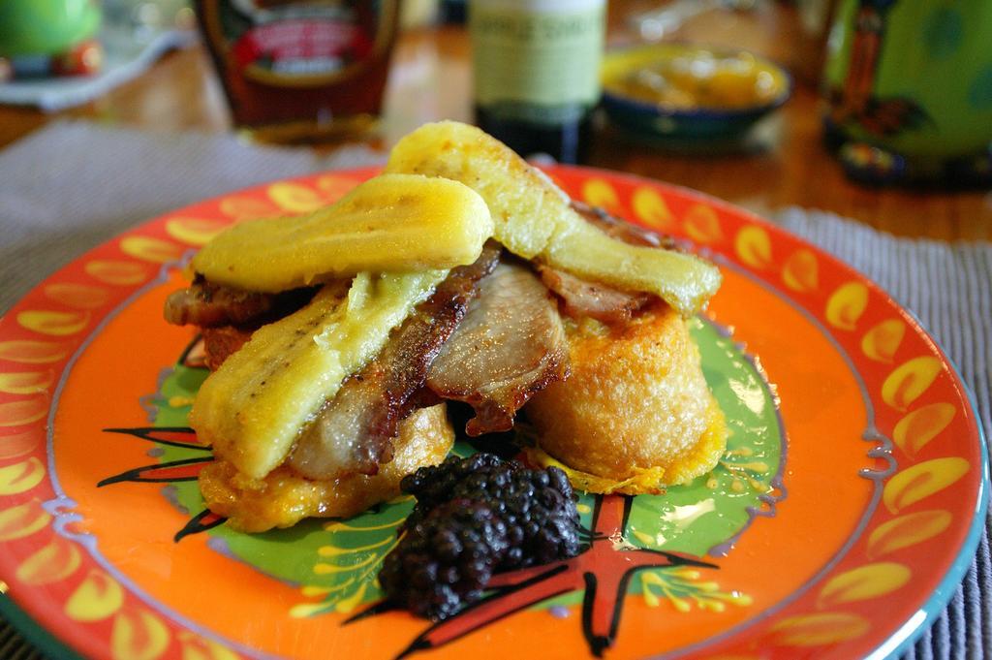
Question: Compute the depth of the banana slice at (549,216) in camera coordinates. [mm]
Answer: 377 millimeters

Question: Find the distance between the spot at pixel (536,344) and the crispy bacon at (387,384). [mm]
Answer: 41 millimeters

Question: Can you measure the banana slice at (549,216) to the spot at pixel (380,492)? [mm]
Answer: 93 millimeters

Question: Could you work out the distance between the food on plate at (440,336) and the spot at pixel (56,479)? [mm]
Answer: 102 millimeters

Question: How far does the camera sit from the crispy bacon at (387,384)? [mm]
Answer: 338 millimeters

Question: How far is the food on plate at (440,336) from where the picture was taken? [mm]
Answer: 348 millimeters

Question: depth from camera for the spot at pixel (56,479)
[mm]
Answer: 331 millimeters

